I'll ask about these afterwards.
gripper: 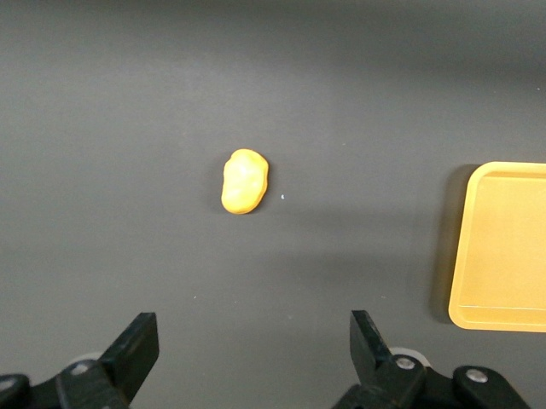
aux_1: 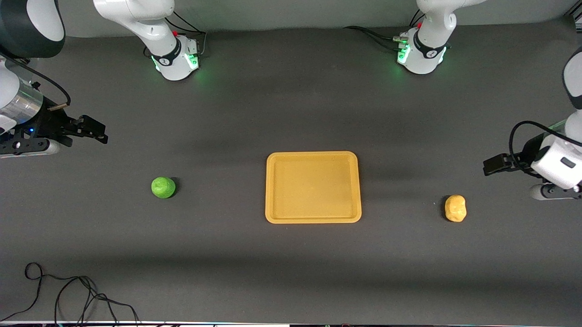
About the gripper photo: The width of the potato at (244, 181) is 0.064 metres.
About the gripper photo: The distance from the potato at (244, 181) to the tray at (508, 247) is 0.426 metres.
